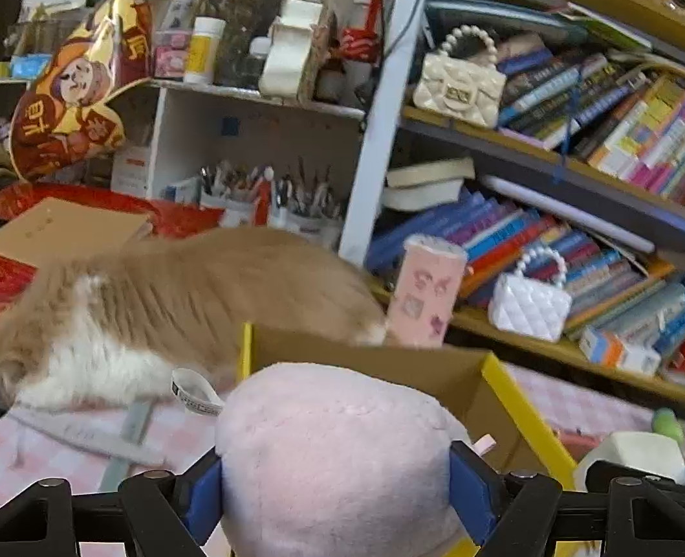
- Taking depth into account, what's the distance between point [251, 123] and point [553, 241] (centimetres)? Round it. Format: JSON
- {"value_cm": 67}
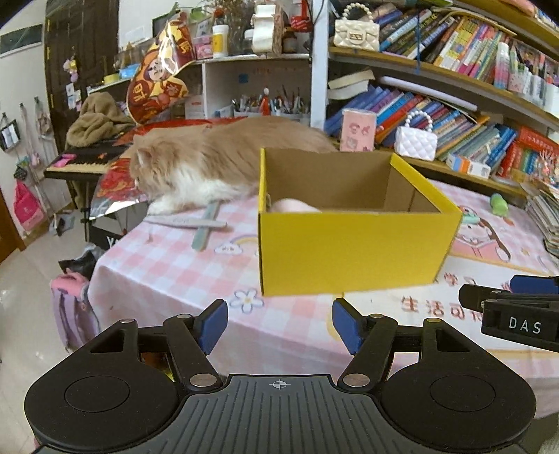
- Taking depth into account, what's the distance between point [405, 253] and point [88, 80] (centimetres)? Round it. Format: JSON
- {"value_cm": 198}
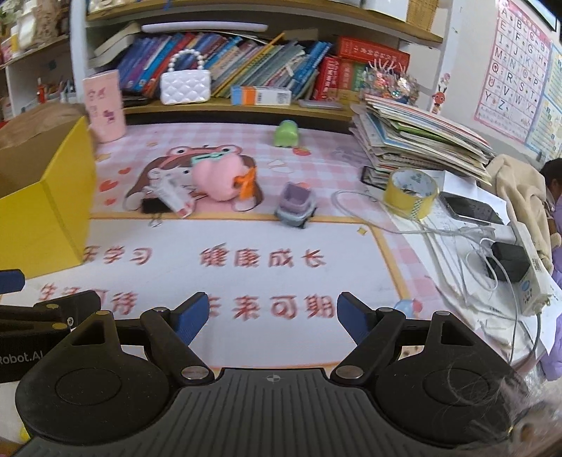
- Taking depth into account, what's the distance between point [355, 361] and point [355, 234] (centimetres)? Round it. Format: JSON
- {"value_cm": 28}
